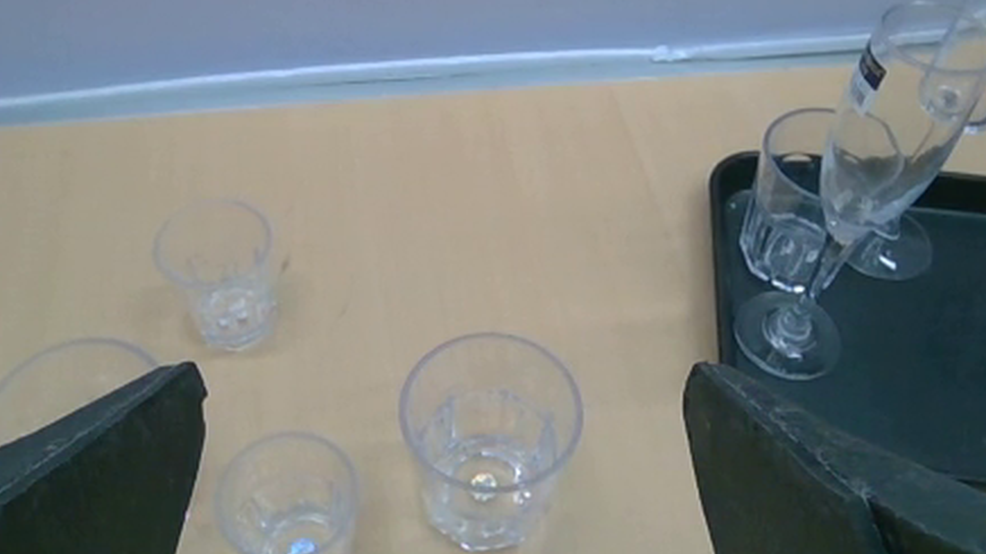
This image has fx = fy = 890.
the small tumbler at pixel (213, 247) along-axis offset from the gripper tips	25 centimeters.
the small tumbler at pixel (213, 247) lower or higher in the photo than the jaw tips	Higher.
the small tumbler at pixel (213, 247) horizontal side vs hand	Left.
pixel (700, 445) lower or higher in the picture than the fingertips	Lower.
